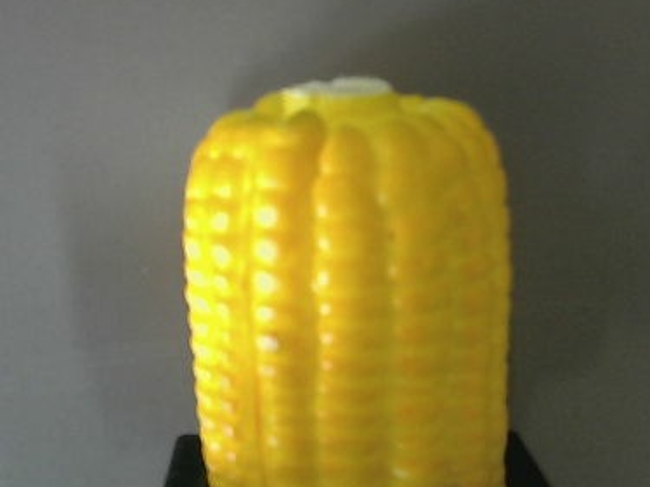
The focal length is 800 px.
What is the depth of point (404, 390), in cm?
10.9
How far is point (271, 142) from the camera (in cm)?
10.8
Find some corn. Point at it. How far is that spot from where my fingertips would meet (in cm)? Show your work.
Where the fingertips would meet: at (344, 477), depth ~ 16.0 cm
Corn: at (349, 281), depth ~ 10.5 cm
Forward = object depth - fingertip depth = 10.5 - 16.0 = -5.5 cm
Right of the fingertips ~ -0.3 cm
Down from the fingertips ~ -4.6 cm
Distance = sqrt(forward**2 + right**2 + down**2) = sqrt((-5.5)**2 + (-0.3)**2 + (-4.6)**2) = 7.2 cm
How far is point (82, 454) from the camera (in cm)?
16.2
